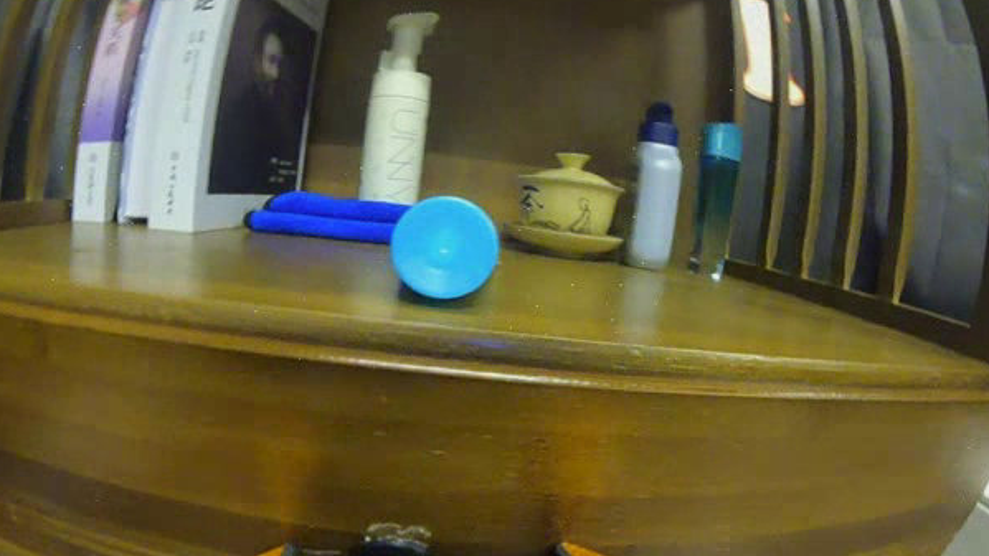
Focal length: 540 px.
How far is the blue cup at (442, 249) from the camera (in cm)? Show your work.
Actual span ≈ 3.1 cm
Opposite edges: (390, 249), (499, 249)
Apparent span = 499 - 390 = 109 px
Depth = focal length × actual span / apparent span = 540 × 3.1 / 109 = 15.4 cm
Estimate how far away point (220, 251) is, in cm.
21.7
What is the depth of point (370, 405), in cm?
12.6
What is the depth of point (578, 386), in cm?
12.3
